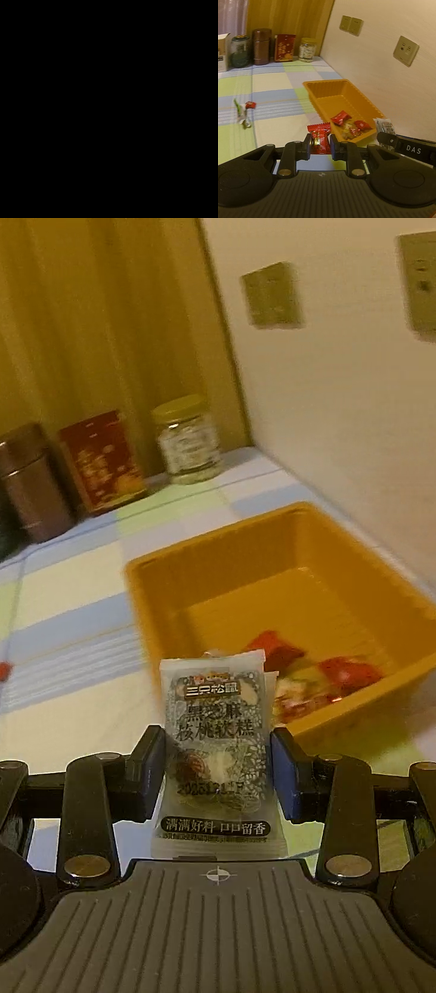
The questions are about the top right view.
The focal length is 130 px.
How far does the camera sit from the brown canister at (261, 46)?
0.519 metres
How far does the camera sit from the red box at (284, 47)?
0.596 metres
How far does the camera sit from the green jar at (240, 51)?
0.466 metres
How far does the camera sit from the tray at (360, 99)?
0.477 metres
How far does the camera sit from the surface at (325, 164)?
0.299 metres
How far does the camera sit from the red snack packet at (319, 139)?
0.151 metres
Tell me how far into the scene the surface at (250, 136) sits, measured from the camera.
0.296 metres
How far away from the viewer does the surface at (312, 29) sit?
0.673 metres
